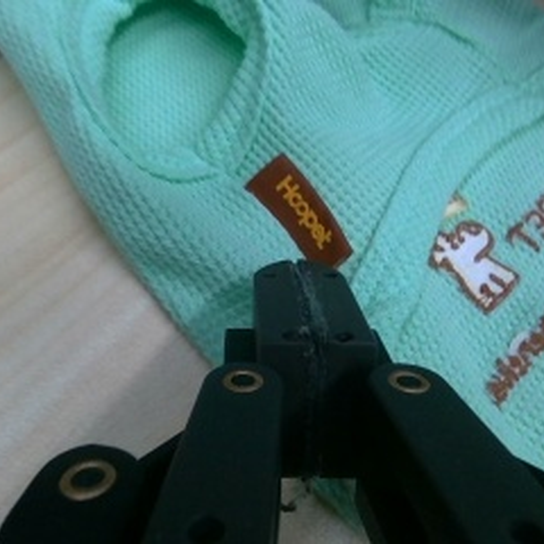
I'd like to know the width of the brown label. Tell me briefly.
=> Best guess: 0.010 meters.
